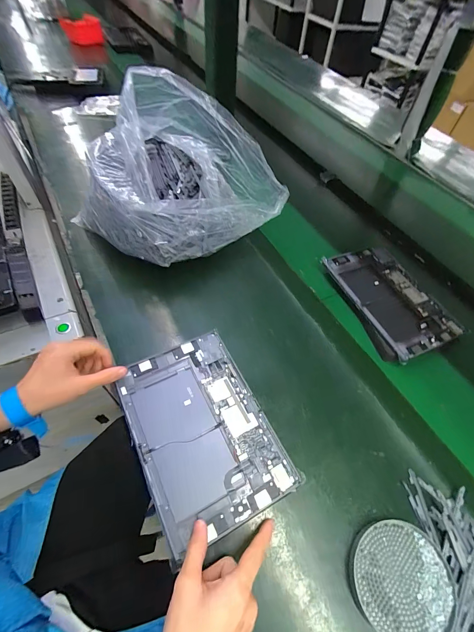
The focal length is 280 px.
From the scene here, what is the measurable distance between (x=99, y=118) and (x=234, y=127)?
0.691 meters

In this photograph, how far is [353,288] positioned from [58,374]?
51.4 centimetres

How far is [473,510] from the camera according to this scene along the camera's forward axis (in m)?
0.331

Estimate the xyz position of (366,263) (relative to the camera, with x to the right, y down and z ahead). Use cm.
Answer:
(27.8, -10.6, 59.4)

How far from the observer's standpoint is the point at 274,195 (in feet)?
1.824

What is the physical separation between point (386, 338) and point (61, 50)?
1.748 metres

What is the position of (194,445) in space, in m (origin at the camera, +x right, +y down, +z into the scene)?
(-0.055, 0.176, 0.370)

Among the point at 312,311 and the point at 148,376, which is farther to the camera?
the point at 312,311

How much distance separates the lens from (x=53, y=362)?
37.6 cm

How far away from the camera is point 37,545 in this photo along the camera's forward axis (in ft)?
1.324

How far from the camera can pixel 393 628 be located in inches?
10.68

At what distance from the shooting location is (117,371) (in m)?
0.402

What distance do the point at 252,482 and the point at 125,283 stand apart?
0.421m

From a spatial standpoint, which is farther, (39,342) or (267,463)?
(39,342)

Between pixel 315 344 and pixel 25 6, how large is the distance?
1.864 meters

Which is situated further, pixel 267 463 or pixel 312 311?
pixel 312 311

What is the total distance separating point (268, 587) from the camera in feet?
0.973

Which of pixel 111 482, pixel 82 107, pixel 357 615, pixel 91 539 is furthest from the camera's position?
pixel 82 107

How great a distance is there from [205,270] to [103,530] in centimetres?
49.3

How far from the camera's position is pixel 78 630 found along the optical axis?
1.104 ft

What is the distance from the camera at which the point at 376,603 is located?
0.284m

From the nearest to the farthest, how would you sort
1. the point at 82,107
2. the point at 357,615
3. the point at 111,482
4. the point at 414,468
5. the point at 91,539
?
the point at 357,615 < the point at 414,468 < the point at 91,539 < the point at 111,482 < the point at 82,107

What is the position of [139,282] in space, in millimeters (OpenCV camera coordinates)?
(-188, -60, 575)
